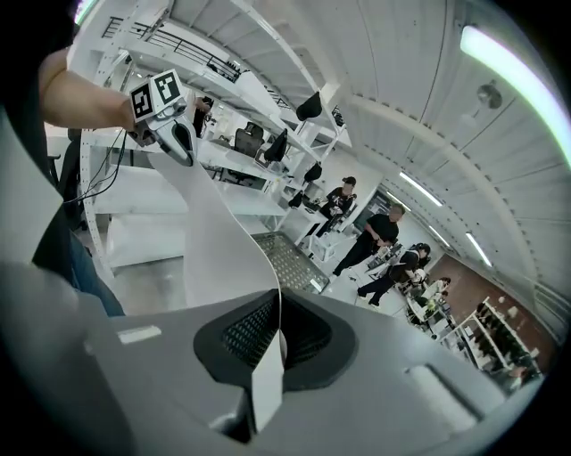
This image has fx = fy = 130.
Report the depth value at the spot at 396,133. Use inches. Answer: 83.5
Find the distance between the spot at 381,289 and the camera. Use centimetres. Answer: 222.7
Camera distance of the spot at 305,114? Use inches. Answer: 39.9
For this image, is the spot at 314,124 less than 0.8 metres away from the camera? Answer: no
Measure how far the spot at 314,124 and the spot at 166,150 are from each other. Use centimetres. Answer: 241.3
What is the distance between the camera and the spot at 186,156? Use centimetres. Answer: 24.0
